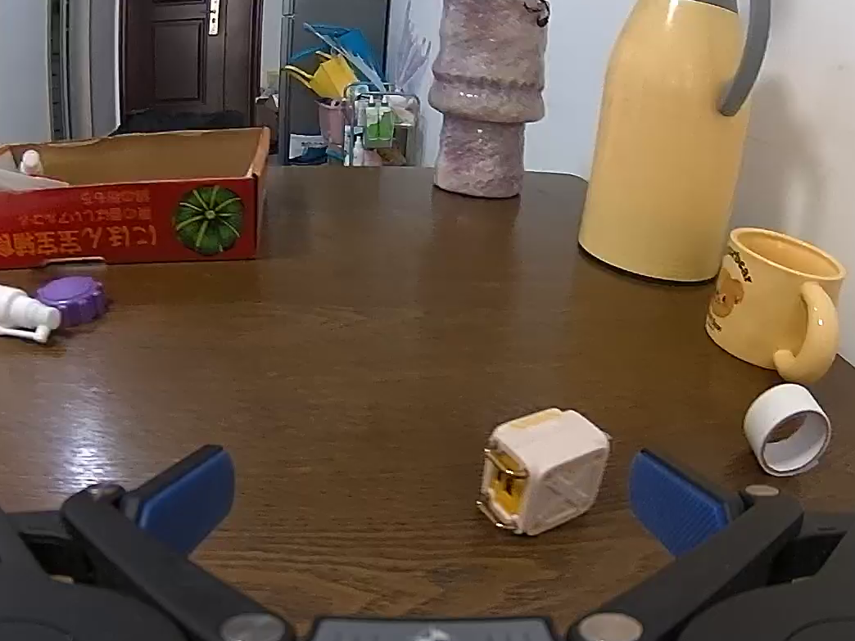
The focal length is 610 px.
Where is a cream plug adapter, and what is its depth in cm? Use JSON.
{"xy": [545, 471], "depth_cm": 23.1}
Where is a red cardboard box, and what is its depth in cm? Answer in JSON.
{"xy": [89, 228], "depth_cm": 43.9}
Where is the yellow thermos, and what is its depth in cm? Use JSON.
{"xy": [675, 110], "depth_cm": 46.3}
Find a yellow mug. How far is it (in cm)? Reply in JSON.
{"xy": [772, 306], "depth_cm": 37.4}
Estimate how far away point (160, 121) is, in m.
1.771
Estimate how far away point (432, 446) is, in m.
0.299
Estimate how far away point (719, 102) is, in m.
0.447
